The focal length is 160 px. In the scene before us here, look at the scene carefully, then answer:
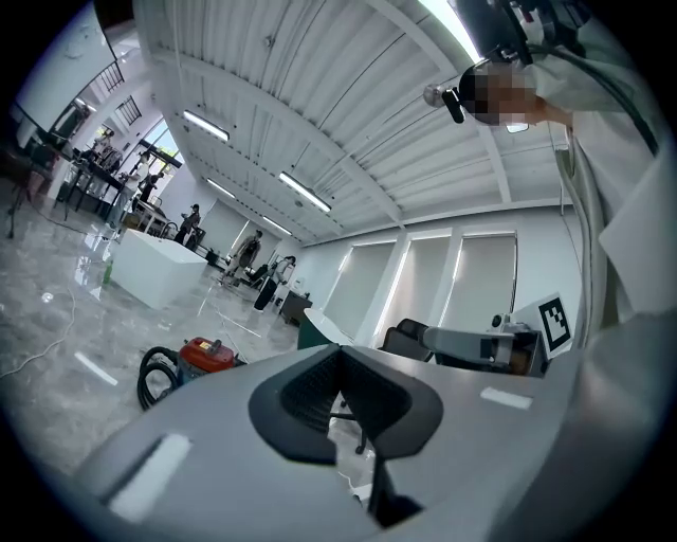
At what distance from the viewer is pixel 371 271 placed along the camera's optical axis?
3.229 m

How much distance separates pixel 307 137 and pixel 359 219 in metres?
2.149

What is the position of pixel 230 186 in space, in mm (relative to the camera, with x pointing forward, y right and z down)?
(4136, -3390, -2550)

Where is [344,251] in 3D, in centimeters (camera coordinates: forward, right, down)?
(432.7, 17.5, -44.9)

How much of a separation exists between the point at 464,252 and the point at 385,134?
72.83 inches

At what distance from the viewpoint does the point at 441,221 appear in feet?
7.256

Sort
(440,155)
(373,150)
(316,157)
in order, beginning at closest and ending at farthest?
(440,155) < (373,150) < (316,157)

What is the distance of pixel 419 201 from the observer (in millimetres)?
2318

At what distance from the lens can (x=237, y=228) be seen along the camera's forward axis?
4.704 metres

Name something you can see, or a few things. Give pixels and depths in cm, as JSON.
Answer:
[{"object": "vacuum cleaner", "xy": [204, 355], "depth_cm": 60.9}]

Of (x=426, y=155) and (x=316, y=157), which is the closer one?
(x=426, y=155)

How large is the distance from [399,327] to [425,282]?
38.70 inches

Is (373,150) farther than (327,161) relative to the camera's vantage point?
No

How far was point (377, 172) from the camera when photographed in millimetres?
2181

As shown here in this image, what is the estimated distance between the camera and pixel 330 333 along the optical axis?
2422 mm

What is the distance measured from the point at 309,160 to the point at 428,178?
1.983 m

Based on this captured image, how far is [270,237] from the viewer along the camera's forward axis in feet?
16.629

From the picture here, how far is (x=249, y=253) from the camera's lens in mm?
4294
